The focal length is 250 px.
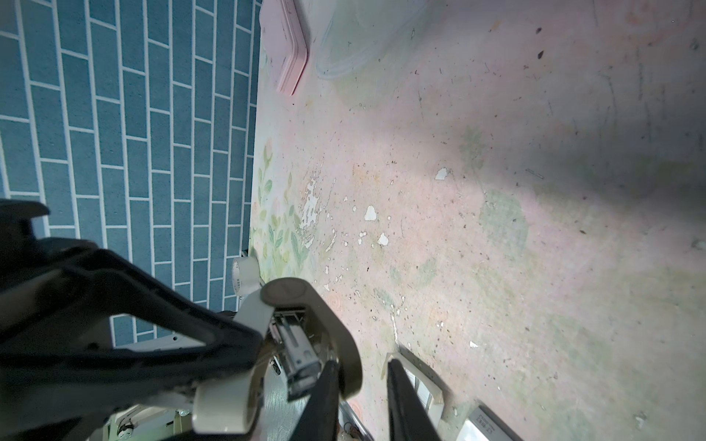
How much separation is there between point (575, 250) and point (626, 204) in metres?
0.03

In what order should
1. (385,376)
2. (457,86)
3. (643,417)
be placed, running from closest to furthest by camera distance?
(643,417), (457,86), (385,376)

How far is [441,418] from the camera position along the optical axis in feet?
0.75

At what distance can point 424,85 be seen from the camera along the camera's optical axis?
23.4 cm

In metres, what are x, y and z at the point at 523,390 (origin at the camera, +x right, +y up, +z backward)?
(0.117, -0.106, -0.176)

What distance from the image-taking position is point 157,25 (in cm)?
51.6

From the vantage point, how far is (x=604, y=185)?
0.466 feet

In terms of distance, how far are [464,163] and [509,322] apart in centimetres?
11.9

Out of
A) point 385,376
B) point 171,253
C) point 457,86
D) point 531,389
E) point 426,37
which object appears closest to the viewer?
point 531,389

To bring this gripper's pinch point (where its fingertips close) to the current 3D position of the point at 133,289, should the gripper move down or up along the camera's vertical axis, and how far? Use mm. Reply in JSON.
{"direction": "up", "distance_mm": 30}

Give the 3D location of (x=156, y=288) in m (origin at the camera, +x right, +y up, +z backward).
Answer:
(-0.078, -0.021, -0.096)

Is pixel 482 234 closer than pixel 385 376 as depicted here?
Yes

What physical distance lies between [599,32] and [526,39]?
1.57 inches

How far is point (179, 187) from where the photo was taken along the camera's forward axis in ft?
2.02

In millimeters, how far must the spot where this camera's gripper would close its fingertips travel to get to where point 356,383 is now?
3

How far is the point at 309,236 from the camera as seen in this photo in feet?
1.38

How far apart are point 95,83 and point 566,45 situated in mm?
743

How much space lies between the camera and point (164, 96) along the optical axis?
1.812 ft

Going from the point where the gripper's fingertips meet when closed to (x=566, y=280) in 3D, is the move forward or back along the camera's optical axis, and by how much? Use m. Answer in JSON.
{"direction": "forward", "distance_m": 0.062}

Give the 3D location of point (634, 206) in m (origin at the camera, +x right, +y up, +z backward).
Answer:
(0.148, 0.013, -0.133)

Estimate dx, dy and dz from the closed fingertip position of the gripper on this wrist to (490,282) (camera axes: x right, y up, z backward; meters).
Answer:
(0.102, 0.013, -0.098)

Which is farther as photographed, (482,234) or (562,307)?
(482,234)

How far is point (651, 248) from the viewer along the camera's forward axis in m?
0.13

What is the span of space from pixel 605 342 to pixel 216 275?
81.6cm

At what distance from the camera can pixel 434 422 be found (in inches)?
9.17

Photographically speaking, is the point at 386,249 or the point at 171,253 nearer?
the point at 386,249

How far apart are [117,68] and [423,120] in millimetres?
639
